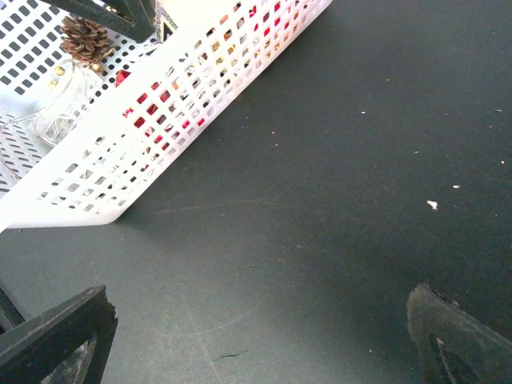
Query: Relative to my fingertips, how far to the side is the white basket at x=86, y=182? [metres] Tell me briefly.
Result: It's 0.101 meters to the left.
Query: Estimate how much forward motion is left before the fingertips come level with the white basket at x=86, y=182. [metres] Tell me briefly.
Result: The white basket at x=86, y=182: 0.091 meters.
